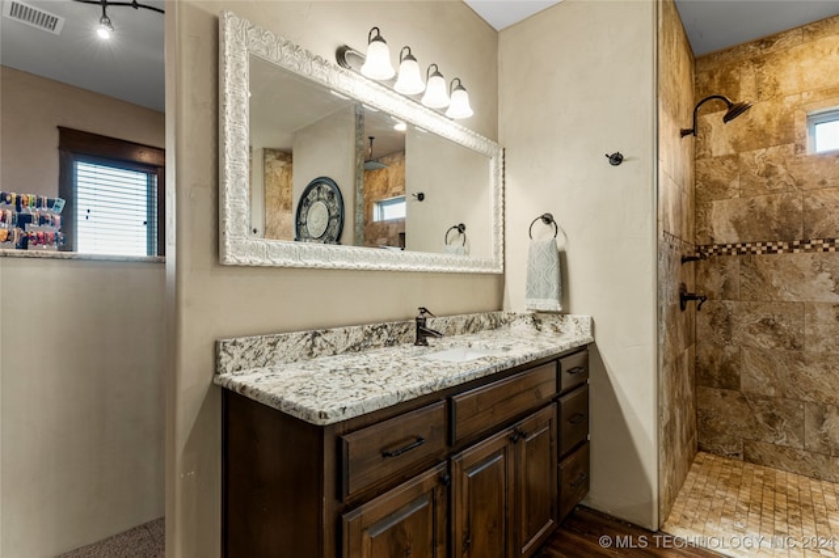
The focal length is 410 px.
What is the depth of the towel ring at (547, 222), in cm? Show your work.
Edge pixels: (528, 227), (558, 227)
Physical span ≈ 17.2 cm
Apparent span = 558 − 528 = 30 px
Depth = focal length × physical span / apparent span = 410 × 17.2 / 30 = 235.1 cm
